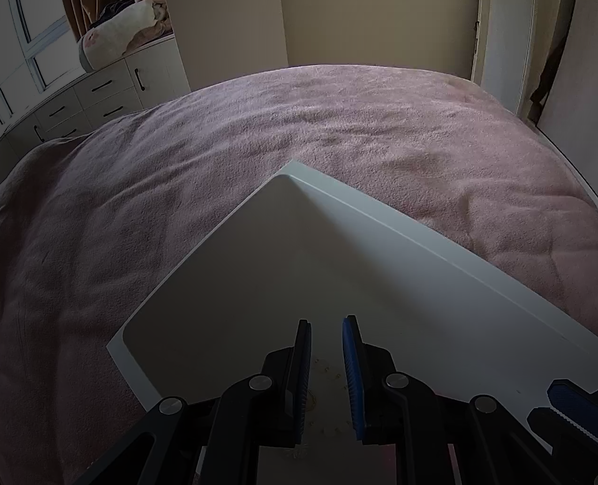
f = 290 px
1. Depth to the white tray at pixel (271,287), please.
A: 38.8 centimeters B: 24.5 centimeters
B
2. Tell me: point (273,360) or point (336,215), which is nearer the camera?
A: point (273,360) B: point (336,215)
A
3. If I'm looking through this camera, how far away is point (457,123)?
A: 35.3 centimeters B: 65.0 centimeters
A
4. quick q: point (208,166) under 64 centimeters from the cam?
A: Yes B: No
A
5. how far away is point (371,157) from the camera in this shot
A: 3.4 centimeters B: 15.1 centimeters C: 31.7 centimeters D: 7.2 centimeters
C
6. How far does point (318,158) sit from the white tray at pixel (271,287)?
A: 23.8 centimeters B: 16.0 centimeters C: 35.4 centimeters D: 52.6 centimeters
B
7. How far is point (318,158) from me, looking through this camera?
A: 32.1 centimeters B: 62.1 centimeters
A
